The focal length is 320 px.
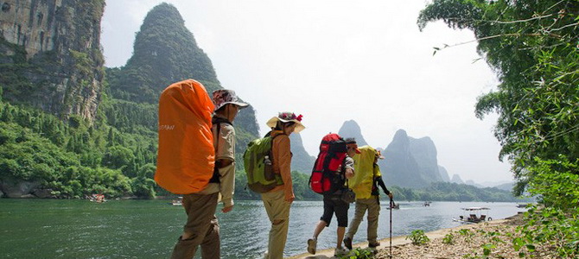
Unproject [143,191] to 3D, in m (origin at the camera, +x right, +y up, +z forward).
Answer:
(-32.56, -13.73, 72.06)

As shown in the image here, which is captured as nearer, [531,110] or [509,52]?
[531,110]

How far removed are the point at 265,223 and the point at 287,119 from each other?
25230 millimetres

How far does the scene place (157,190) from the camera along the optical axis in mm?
77062

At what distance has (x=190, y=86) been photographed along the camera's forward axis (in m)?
3.26

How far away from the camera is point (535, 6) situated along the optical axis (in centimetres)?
667

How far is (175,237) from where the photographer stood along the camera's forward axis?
18.0 metres

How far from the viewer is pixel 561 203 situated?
3.15 m

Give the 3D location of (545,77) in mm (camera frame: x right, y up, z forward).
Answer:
(2834, 578, 3586)

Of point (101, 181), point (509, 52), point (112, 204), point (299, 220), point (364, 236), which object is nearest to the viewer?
point (509, 52)

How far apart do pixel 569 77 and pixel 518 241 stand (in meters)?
1.63

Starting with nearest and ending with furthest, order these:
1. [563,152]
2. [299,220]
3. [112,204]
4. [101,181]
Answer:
1. [563,152]
2. [299,220]
3. [112,204]
4. [101,181]

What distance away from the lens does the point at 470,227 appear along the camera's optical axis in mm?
9703

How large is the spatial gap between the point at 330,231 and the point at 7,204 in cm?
4012

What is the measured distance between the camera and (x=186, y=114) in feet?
10.3

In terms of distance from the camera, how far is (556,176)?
307 centimetres

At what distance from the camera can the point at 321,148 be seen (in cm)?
531

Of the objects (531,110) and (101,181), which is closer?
(531,110)

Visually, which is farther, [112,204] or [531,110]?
[112,204]

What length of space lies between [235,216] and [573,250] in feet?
110

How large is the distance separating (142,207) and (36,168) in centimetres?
3313

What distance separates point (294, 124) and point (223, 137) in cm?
132

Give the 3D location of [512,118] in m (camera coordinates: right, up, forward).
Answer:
(9.09, 0.44, 13.25)
